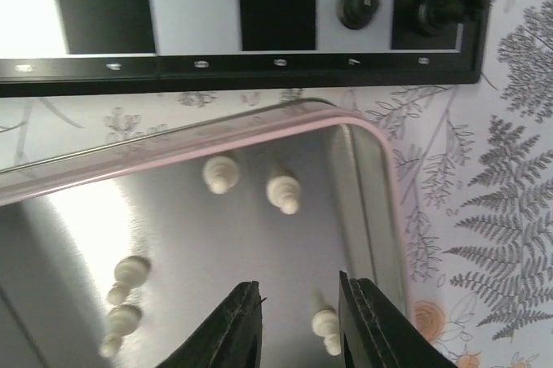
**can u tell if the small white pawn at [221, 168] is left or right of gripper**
Left

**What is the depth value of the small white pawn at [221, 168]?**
Roughly 6.2 in

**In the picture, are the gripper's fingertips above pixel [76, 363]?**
Yes

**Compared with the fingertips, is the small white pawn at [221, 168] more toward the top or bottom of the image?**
Top

